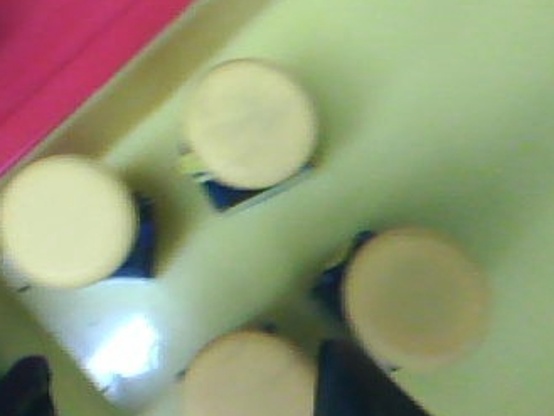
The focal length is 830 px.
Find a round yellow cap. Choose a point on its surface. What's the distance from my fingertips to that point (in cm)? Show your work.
Where the fingertips would meet: at (197, 415), depth ≈ 11.7 cm
Round yellow cap: at (251, 118), depth ≈ 23.2 cm
Forward = object depth - fingertip depth = 23.2 - 11.7 = 11.5 cm
Right of the fingertips ≈ 1.8 cm
Down from the fingertips ≈ -5.1 cm
Total distance = sqrt(forward^2 + right^2 + down^2) = sqrt(11.5^2 + 1.8^2 + (-5.1)^2) = 12.7 cm
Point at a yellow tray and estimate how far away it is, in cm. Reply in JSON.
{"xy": [494, 17], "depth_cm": 30.8}
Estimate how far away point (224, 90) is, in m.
0.233
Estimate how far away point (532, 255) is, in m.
0.295
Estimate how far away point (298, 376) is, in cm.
22.2
